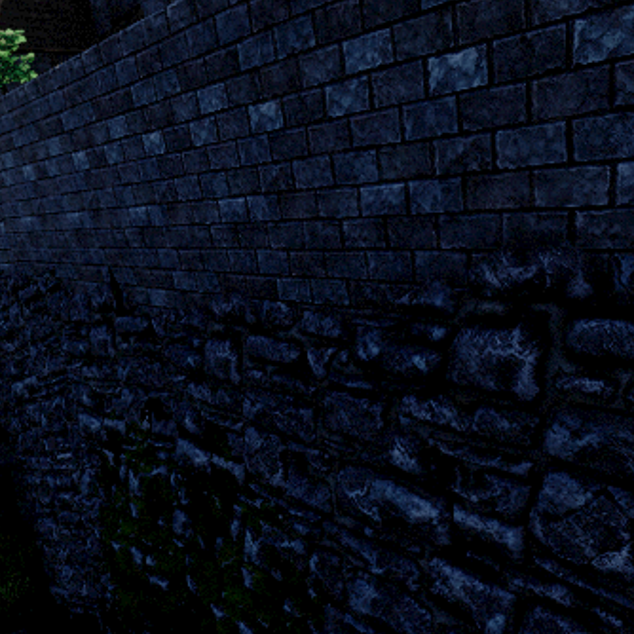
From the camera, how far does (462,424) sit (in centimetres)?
326

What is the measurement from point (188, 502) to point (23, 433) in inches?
190

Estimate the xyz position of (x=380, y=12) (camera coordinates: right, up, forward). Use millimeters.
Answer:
(337, 1516, 3242)

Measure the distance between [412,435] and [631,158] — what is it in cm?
191

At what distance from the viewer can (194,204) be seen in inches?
198

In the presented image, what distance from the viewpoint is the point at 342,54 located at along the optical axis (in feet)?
11.5

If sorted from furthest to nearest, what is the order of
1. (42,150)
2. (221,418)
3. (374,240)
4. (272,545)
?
(42,150) > (221,418) > (272,545) > (374,240)

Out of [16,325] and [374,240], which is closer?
[374,240]

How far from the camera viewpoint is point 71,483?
815 centimetres

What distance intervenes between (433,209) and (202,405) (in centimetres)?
317

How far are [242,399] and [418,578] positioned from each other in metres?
2.08

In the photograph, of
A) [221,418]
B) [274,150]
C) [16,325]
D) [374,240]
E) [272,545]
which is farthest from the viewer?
[16,325]

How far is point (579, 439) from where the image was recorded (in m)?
2.70

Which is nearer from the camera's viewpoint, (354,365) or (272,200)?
(354,365)

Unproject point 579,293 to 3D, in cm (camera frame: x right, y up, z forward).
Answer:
(119, 10, 269)

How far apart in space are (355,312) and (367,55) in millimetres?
1454

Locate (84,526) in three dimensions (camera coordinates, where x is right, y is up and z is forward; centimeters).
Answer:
(-301, -277, 792)

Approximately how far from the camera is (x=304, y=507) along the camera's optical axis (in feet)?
14.8

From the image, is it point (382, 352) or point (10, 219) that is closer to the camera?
point (382, 352)

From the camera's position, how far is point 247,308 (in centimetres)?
479

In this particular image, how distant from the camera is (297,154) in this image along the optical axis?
157 inches

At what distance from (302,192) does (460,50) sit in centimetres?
139

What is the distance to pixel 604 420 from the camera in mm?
2622
